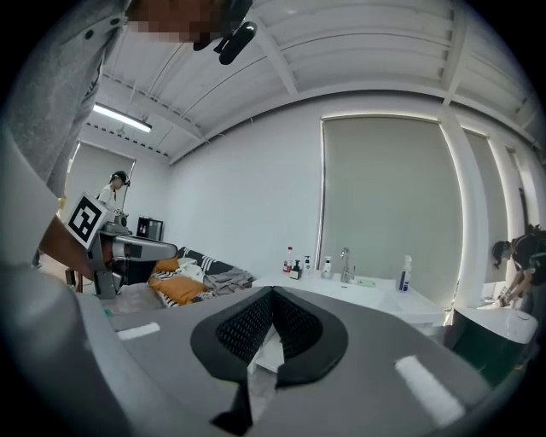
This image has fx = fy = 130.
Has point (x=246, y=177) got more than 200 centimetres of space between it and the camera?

Nope.

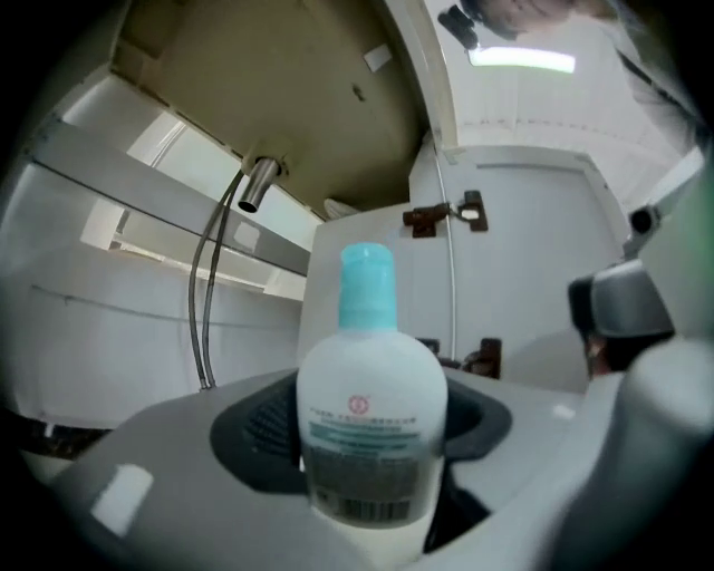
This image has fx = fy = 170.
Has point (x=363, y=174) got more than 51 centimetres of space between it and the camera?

Nope.

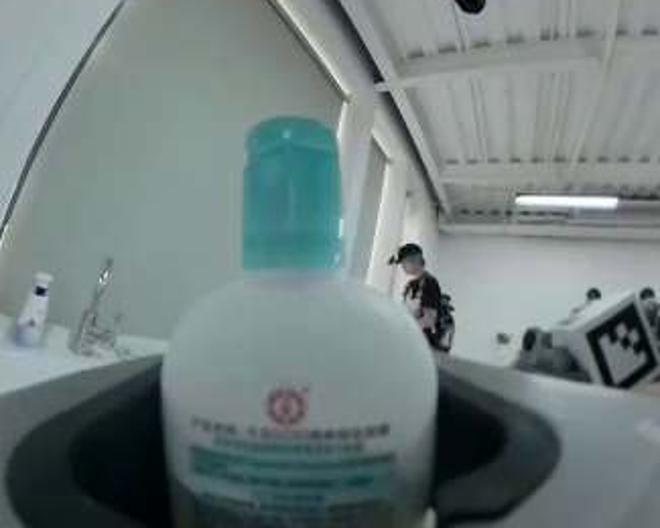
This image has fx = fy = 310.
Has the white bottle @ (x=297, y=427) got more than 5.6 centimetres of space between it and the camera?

Yep.

